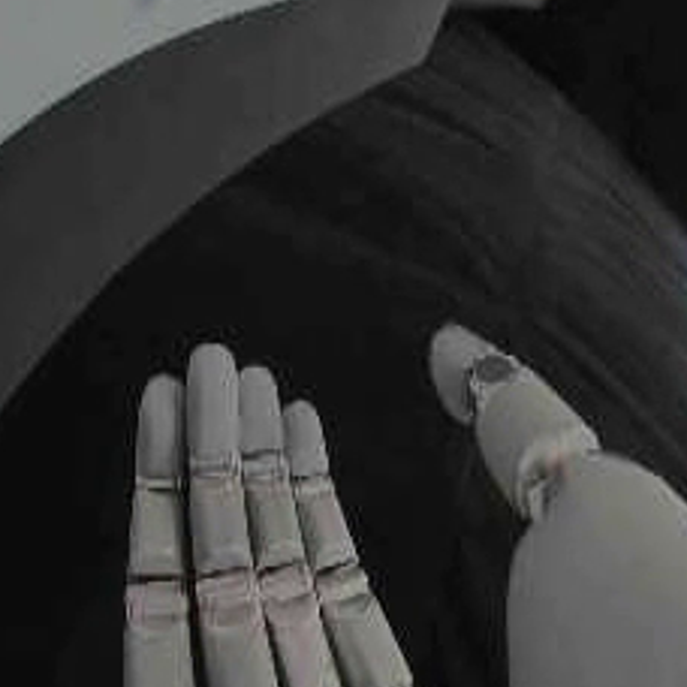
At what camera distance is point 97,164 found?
229mm

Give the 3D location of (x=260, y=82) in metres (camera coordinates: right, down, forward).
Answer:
(-0.078, -0.188, 0.350)

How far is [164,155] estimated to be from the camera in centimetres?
28.7

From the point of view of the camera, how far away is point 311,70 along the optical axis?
0.42 metres

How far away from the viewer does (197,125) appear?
304 millimetres

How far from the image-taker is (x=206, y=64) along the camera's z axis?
275 mm

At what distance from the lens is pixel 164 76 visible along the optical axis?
0.24 metres

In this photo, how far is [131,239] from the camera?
29.6cm

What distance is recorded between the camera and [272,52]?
34.0cm

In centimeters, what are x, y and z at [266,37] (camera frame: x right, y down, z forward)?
(-7.0, -20.6, 31.9)

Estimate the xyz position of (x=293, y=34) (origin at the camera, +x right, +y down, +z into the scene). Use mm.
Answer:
(-53, -228, 351)

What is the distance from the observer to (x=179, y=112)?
0.28 metres

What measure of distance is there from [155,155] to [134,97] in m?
0.05
